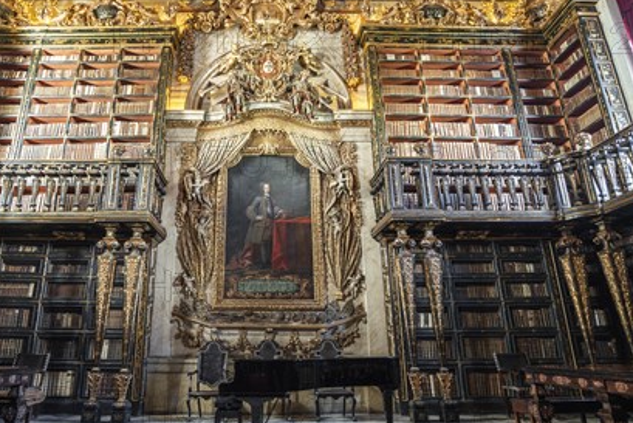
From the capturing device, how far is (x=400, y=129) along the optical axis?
788cm

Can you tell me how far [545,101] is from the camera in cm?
826

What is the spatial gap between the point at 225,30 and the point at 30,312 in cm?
633

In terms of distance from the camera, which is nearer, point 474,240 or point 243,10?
point 474,240

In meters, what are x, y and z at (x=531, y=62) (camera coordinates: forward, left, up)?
(8.49, -3.91, 2.75)

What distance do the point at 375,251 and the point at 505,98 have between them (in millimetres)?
3665

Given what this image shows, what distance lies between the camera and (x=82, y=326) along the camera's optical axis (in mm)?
6149

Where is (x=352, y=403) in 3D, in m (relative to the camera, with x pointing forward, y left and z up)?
(6.42, -0.48, -2.78)

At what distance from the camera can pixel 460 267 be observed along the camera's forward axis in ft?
23.6

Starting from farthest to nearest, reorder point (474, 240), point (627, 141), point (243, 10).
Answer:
point (243, 10), point (474, 240), point (627, 141)

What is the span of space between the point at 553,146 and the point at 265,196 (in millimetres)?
4879

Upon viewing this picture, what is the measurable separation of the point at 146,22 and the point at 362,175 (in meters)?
5.09

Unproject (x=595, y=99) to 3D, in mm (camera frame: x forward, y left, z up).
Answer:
(7566, -4442, 1810)

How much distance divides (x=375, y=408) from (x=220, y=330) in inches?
103

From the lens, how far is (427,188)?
6.75 metres

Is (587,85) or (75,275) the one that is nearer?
(75,275)

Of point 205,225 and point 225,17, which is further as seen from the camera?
point 225,17

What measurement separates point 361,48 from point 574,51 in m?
3.65

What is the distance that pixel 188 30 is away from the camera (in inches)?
333

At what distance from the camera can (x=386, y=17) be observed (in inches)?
339

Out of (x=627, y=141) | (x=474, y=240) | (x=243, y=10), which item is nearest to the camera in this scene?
(x=627, y=141)

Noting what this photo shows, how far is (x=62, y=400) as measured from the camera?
589cm

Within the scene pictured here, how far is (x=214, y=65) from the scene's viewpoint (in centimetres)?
832
